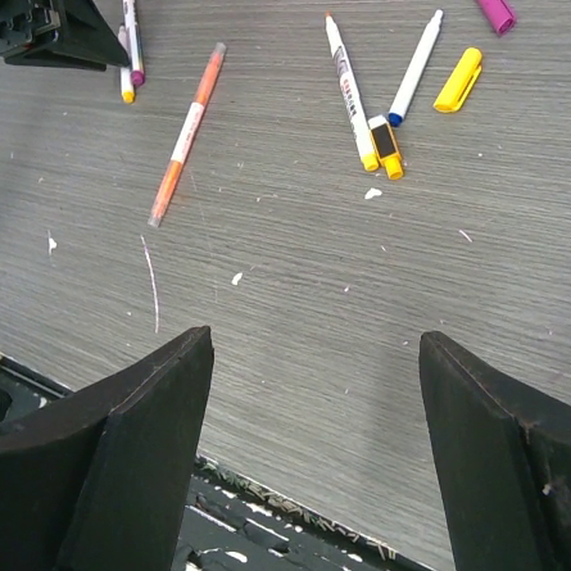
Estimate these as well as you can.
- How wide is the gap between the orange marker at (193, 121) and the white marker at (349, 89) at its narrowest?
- 9 cm
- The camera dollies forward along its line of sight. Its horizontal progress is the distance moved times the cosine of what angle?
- 60°
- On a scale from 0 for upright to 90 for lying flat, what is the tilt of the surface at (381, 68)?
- 90°
